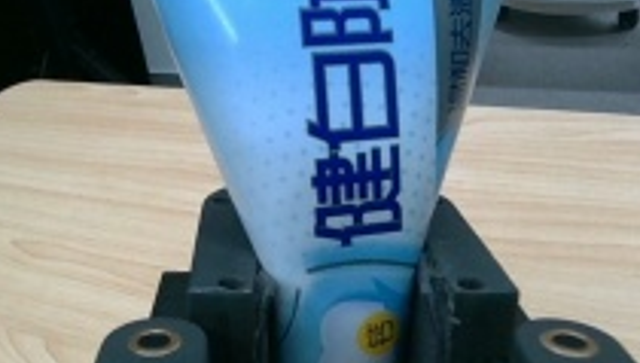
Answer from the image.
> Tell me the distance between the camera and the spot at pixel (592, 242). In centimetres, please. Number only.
30.3
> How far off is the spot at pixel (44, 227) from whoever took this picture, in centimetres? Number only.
36.0
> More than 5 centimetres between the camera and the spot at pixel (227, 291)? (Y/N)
Y
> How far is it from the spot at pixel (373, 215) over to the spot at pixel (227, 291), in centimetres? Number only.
1.9
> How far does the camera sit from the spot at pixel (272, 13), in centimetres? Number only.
7.2
